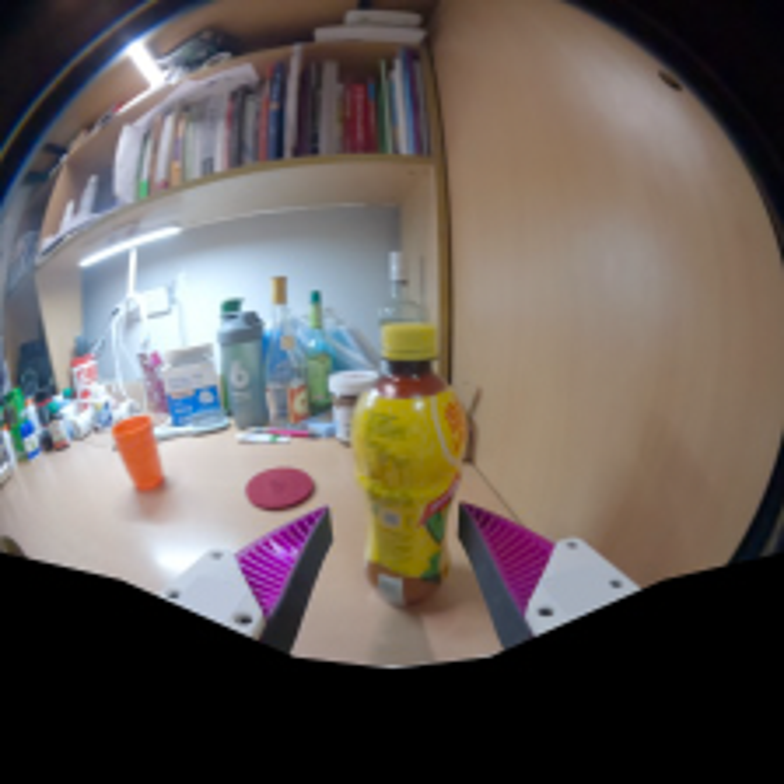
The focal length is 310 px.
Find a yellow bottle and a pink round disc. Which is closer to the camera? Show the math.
Yellow bottle: at (407, 432), depth ≈ 15.1 cm
Pink round disc: at (278, 488), depth ≈ 35.4 cm
Compare the depths: 15.1 < 35.4
Closer: yellow bottle
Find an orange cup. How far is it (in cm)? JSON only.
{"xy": [134, 435], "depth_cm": 29.0}
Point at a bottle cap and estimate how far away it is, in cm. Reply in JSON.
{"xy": [411, 341], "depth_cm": 16.0}
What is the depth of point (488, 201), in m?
0.301
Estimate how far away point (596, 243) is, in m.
0.161
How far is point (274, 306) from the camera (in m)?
0.495
